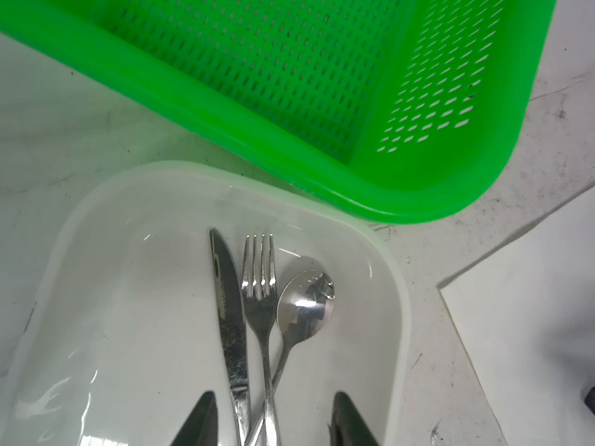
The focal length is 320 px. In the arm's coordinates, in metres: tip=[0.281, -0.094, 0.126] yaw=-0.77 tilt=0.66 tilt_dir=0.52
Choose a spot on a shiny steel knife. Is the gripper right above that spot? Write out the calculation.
Shiny steel knife: pixel (231, 315)
Going straight down, the gripper lands at: (239, 348)
Error right in the picture ≈ -0.005 m
Error up in the picture ≈ 0.018 m
Picture right, in the arm's axes = (cos(yaw), sin(yaw)) = (cos(-0.77), sin(-0.77)) = (0.718, -0.696)
Picture up, in the arm's axes = (-sin(yaw), cos(yaw)) = (0.696, 0.718)
Move = error right × picture right + error up × picture up = -0.005 × (0.718, -0.696) + 0.018 × (0.696, 0.718) = (0.009, 0.016) m
New position = tip + move = (0.281, -0.094) + (0.009, 0.016) = (0.290, -0.078) m
Length of the move = √(0.009² + 0.016²) = 0.018 m
Lined up (within 0.02 m)? 0.018 < 0.02, so yes
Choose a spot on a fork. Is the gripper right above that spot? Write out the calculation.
Fork: pixel (259, 268)
Going straight down, the gripper lands at: (239, 348)
Error right in the picture ≈ 0.013 m
Error up in the picture ≈ 0.046 m
Picture right, in the arm's axes = (cos(yaw), sin(yaw)) = (cos(-0.77), sin(-0.77)) = (0.718, -0.696)
Picture up, in the arm's axes = (-sin(yaw), cos(yaw)) = (0.696, 0.718)
Move = error right × picture right + error up × picture up = 0.013 × (0.718, -0.696) + 0.046 × (0.696, 0.718) = (0.041, 0.024) m
New position = tip + move = (0.281, -0.094) + (0.041, 0.024) = (0.322, -0.070) m
Length of the move = √(0.041² + 0.024²) = 0.048 m
Lined up (within 0.02 m)? 0.048 ≥ 0.02, so no
